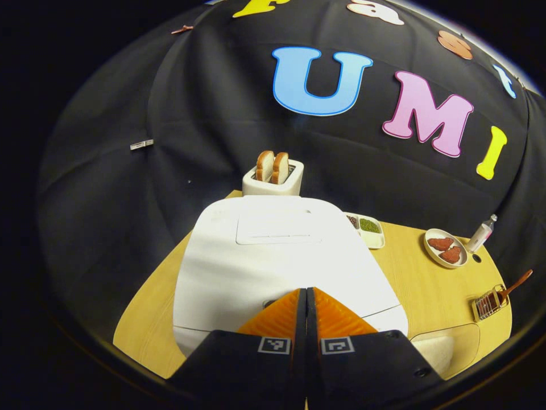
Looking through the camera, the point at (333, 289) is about 16 cm away.
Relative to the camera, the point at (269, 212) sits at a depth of 29 cm.
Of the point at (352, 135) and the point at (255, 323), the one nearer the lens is the point at (255, 323).
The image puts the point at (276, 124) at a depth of 57 cm.
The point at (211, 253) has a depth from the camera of 21 cm.
